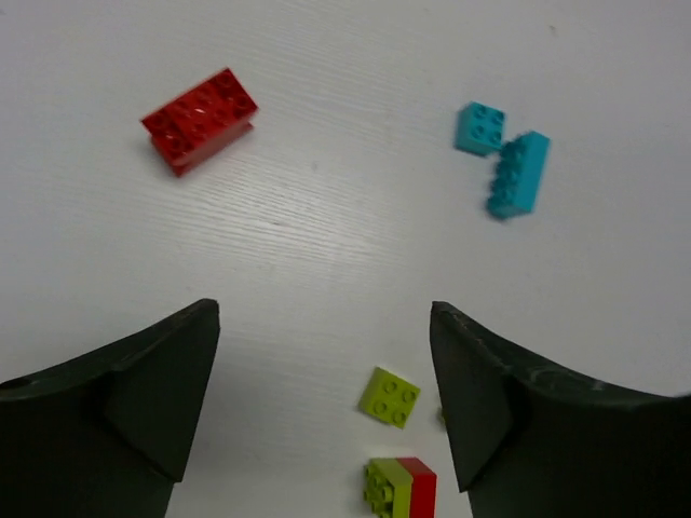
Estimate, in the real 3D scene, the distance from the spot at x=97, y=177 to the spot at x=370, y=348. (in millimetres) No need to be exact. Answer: 219 mm
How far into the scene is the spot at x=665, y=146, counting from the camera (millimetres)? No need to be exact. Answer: 407 mm
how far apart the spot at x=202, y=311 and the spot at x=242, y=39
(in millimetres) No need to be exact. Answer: 241 mm
